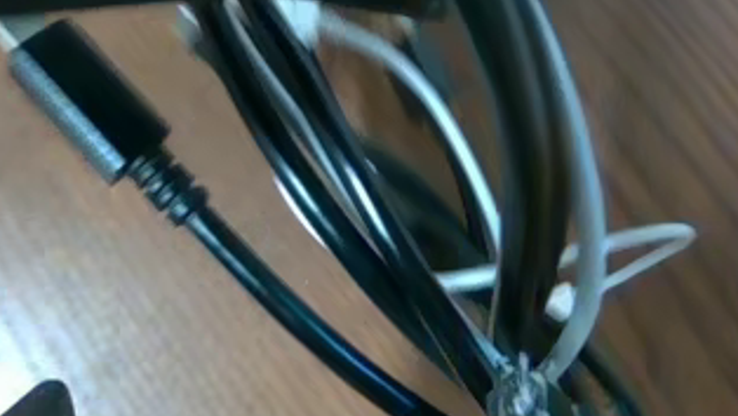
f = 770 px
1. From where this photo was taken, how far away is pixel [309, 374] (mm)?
232 millimeters
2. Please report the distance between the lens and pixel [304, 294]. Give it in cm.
23.6 centimeters
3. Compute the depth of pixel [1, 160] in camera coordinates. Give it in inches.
9.0 inches
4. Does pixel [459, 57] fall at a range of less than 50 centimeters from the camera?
Yes
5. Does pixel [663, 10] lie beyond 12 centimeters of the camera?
Yes
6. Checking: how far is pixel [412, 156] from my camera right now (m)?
0.252 meters
